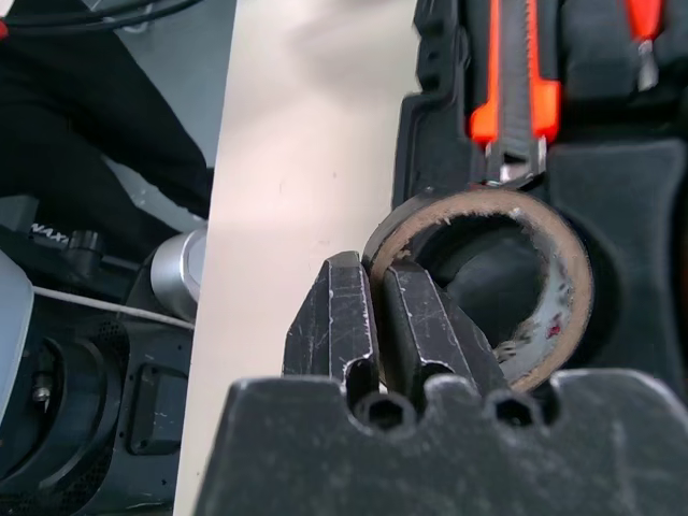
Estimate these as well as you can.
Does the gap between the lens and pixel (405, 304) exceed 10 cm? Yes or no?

no

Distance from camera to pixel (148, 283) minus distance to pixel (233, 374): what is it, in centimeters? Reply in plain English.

by 22.1 cm

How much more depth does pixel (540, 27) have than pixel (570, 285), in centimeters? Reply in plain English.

5.5 cm farther.

